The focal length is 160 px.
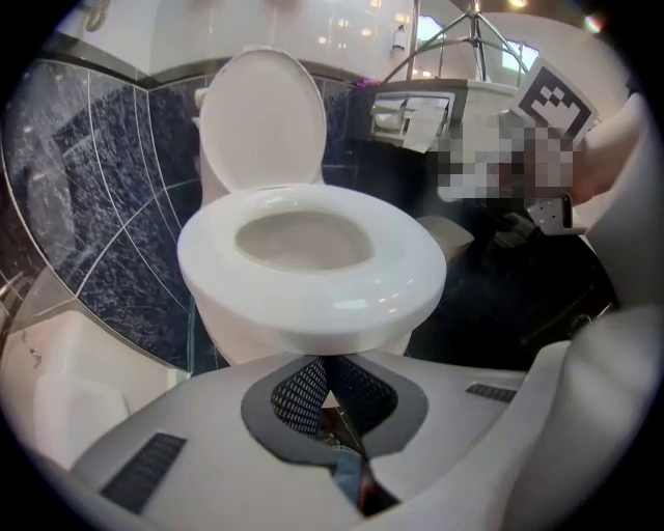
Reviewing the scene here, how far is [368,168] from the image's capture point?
0.798 metres

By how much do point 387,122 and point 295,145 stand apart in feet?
1.066

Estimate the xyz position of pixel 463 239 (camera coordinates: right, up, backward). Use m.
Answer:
(0.615, 0.114, -0.586)

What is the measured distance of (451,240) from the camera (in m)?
0.633

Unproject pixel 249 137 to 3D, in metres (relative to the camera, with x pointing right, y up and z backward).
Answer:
(-0.212, 0.341, -0.328)

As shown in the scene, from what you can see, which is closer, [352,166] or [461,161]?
[461,161]

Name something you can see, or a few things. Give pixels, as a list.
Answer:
- paper holder [410, 115]

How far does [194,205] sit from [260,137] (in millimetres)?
459

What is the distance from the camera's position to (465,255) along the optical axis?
0.589 metres

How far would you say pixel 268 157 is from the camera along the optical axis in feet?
1.229

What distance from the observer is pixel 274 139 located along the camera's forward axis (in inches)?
14.11

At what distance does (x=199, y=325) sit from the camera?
515mm

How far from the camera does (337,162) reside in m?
0.714

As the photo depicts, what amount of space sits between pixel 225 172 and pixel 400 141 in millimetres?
538

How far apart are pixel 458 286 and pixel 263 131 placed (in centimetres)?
99.8

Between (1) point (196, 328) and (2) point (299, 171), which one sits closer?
(2) point (299, 171)

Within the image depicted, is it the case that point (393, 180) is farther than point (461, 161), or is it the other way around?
point (393, 180)

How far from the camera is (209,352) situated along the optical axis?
45.7cm
